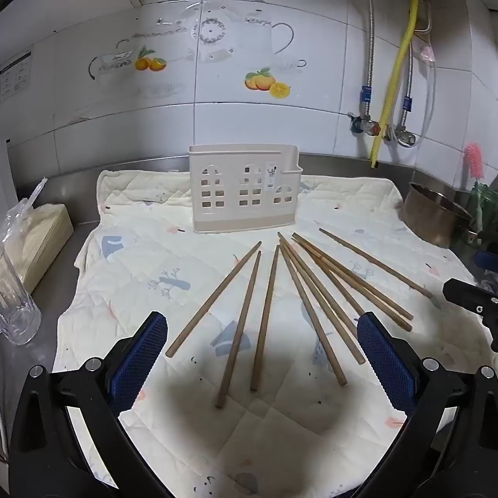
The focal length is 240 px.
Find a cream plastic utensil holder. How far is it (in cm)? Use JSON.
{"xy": [243, 185], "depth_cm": 37.4}
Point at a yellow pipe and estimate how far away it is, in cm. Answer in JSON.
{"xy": [390, 95], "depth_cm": 43.6}
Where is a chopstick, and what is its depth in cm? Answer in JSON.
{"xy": [222, 395], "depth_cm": 18.0}
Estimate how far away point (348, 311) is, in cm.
27.4
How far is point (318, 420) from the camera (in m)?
0.161
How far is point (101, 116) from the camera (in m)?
0.345
